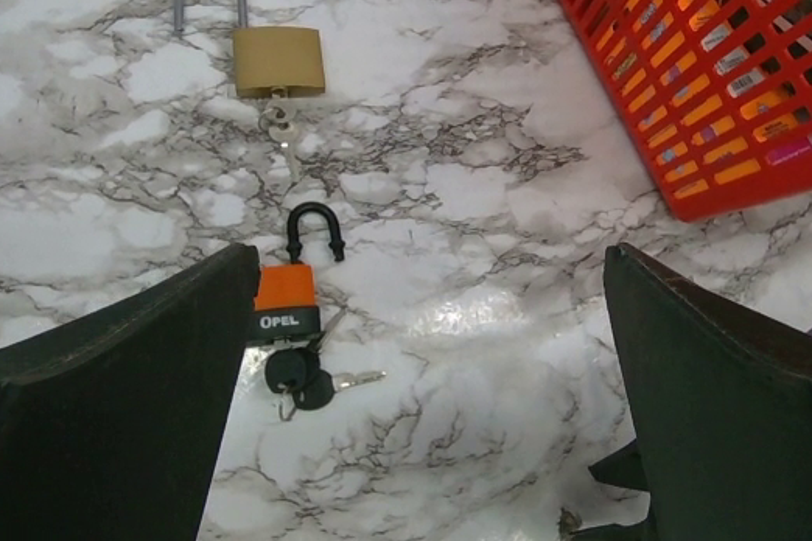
The off-center distance of the small key located at (318, 395) from the gripper centerline is 72 millimetres to the left.
Horizontally, the dark key located at (290, 369) is offset from the gripper to the left.
The axial distance from the jaws to the small key located at (318, 395) is 48 millimetres.
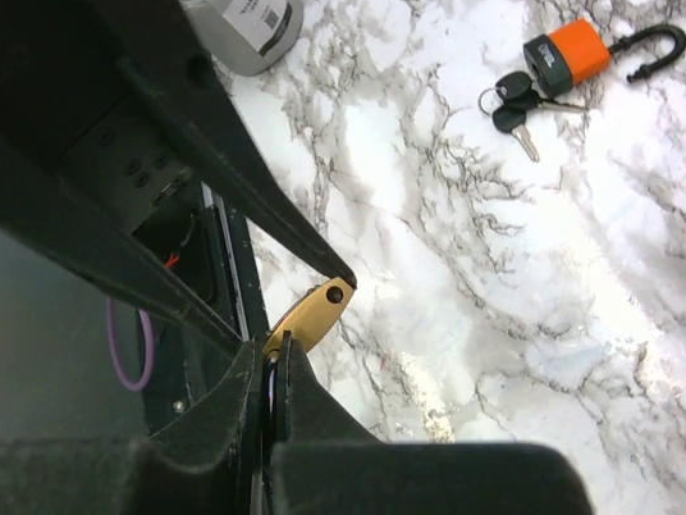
The off-center distance of the small key located at (507, 119) from the gripper centerline is 165 millimetres to the right.
The axial distance from the jaws to the small key located at (507, 119) is 249 millimetres.
